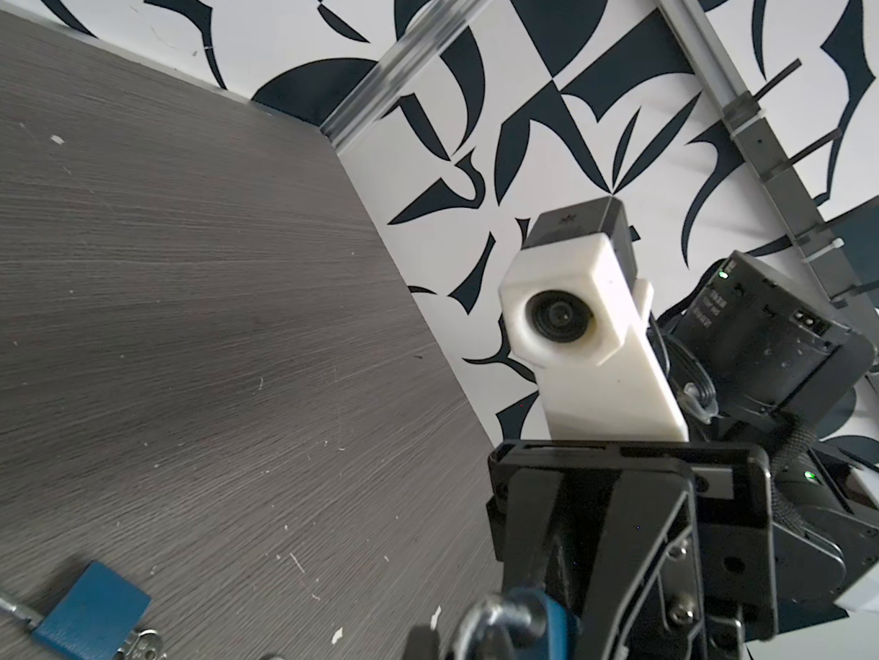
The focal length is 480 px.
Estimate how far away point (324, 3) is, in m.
0.56
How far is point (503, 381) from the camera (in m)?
0.74
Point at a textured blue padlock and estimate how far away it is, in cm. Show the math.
Position in the image: (86, 627)
Edge pixels: (64, 597), (124, 641)
Size in the image = √((124 - 64)² + (641 - 597)²) = 74 px
Real size ≈ 3.4 cm
Distance from the camera = focal length × real size / size in the image = 480 × 3.4 / 74 = 22.1 cm
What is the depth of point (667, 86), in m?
0.58
